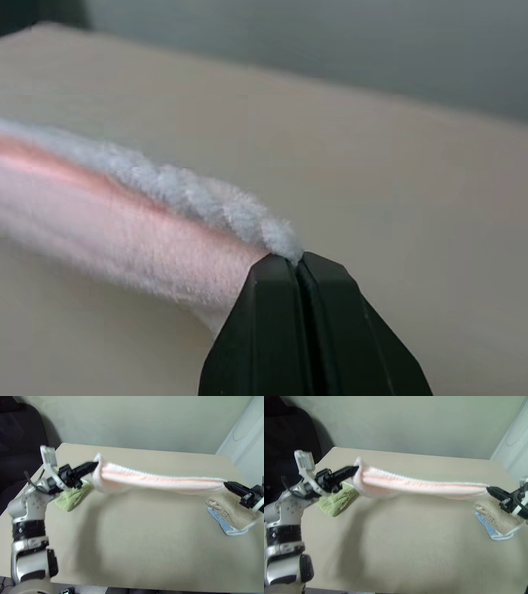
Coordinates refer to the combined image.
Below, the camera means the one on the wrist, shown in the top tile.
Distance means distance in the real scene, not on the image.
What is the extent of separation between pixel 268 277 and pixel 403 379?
28 millimetres

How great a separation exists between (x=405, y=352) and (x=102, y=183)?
92 mm

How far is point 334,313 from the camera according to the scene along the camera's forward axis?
0.233 feet

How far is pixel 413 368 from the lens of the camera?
0.07 metres

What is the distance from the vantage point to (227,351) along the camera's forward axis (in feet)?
0.22

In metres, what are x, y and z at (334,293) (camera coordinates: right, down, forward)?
(0.012, 0.016, 0.075)

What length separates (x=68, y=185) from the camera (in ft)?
0.42

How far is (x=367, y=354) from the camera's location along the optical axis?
6.5cm

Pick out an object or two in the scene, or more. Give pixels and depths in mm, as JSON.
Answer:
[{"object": "white stitched edging", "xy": [191, 193], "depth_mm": 106}]

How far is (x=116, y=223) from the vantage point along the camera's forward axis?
119 mm

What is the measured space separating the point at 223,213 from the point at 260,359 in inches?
1.66

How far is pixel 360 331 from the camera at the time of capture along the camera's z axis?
0.224ft

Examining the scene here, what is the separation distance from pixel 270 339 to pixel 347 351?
1.1cm

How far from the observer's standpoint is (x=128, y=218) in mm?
118

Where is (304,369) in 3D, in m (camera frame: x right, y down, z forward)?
(0.006, 0.024, 0.063)
